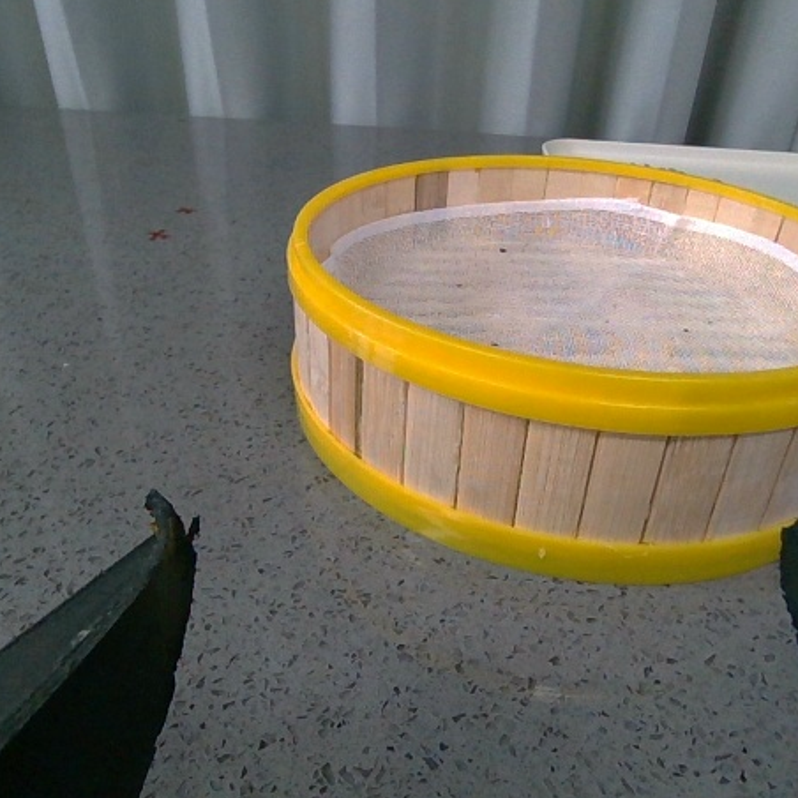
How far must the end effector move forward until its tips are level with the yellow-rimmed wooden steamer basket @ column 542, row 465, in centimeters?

7

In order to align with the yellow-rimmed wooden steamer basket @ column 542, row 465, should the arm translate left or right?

right

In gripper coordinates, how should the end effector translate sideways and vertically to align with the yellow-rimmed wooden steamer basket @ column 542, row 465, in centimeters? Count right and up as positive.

[2, -4]

